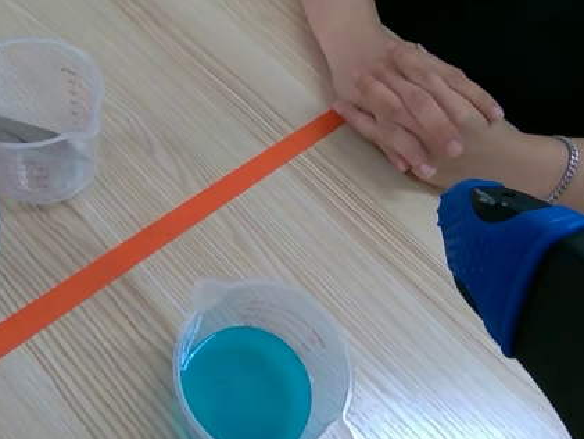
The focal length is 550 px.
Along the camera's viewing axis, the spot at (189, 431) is 31.3 cm out.
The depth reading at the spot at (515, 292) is 9.5 cm.
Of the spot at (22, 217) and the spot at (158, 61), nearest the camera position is the spot at (22, 217).
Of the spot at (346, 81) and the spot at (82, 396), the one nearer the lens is the spot at (82, 396).
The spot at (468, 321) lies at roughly 42.6 cm from the camera.
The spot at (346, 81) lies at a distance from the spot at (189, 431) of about 32.9 cm.
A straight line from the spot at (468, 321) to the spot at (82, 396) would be 28.0 cm long.
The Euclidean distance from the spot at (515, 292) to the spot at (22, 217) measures 36.2 cm.
